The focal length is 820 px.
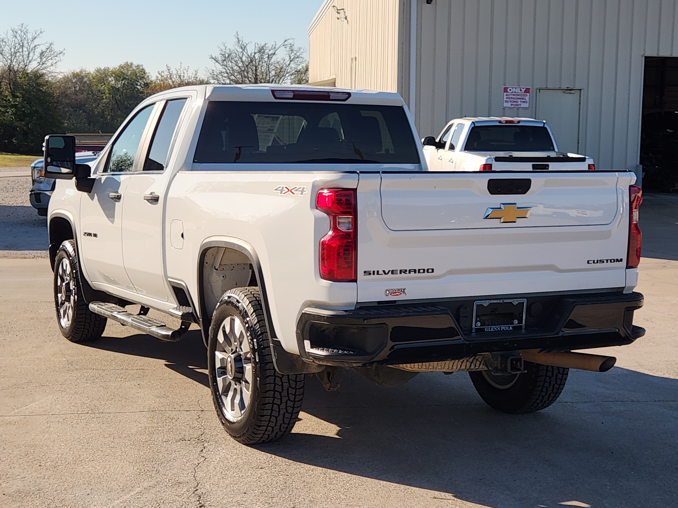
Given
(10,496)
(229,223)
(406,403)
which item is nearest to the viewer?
(10,496)

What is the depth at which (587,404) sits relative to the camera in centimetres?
564

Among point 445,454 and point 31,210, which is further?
point 31,210

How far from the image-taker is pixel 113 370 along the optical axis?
6.31m

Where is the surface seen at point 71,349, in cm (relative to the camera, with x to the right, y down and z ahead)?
(-225, 81, 692)

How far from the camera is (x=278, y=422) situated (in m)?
4.54

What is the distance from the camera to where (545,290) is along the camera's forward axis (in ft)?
14.4

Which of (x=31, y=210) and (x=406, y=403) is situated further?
(x=31, y=210)

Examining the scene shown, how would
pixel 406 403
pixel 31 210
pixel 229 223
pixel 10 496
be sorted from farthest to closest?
pixel 31 210 > pixel 406 403 > pixel 229 223 > pixel 10 496

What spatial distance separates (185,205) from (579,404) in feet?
9.76

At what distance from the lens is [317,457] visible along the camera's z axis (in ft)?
14.9

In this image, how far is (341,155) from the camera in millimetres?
5871

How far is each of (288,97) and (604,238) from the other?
8.16 feet

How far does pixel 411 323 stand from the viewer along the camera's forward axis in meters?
3.97

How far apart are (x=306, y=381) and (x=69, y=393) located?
5.66 ft

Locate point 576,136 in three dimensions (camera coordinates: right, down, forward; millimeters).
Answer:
(5761, -2857, 19984)

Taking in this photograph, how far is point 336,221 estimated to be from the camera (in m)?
3.95

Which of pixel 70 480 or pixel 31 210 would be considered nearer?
pixel 70 480

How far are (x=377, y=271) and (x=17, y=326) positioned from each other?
16.2ft

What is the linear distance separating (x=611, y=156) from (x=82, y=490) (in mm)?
18212

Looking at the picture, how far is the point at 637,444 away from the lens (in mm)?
4824

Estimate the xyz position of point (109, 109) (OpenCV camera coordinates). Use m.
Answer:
(-20.32, -12.74, 72.69)

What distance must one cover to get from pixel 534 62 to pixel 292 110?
48.3ft
